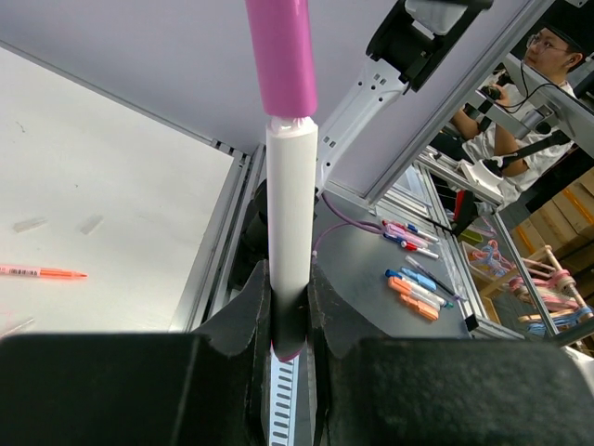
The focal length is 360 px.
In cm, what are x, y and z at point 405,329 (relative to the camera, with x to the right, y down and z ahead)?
(18.7, 18.1, 63.4)

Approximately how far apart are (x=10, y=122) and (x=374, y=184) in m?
0.70

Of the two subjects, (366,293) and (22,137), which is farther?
(366,293)

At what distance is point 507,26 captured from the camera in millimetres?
627

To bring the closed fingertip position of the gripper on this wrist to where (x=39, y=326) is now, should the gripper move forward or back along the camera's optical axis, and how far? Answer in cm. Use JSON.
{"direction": "forward", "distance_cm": 21.3}

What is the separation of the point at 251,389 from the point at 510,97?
100.9 cm

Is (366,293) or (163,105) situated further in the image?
(163,105)

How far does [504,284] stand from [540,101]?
5.418 ft

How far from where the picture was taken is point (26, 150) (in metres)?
0.50

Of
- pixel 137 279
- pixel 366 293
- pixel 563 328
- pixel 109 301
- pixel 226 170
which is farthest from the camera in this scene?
pixel 563 328

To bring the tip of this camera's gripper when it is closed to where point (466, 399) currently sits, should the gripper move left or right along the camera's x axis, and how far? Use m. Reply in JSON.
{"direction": "right", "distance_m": 0.016}

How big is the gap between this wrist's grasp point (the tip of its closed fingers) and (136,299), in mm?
350

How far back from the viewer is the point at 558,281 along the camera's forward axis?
2.01m

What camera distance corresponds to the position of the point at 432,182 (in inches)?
46.85

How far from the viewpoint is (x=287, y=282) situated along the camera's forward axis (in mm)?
109

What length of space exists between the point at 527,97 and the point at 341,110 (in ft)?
1.93

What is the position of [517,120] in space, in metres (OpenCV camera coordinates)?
(0.492, -0.238, 0.804)

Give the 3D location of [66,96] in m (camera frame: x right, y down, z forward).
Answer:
(-0.397, -0.223, 0.612)

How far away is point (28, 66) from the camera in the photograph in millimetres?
616

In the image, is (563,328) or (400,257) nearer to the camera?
(400,257)

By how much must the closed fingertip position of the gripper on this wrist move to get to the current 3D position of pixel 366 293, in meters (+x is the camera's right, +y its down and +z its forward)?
(0.123, 0.100, 0.499)

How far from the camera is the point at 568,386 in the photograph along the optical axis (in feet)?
0.10

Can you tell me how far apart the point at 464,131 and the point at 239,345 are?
1.62m

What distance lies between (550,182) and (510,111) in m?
3.94

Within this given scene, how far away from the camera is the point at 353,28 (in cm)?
64.0

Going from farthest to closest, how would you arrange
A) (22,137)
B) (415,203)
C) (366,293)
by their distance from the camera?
(415,203), (366,293), (22,137)

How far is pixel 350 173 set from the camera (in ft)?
2.79
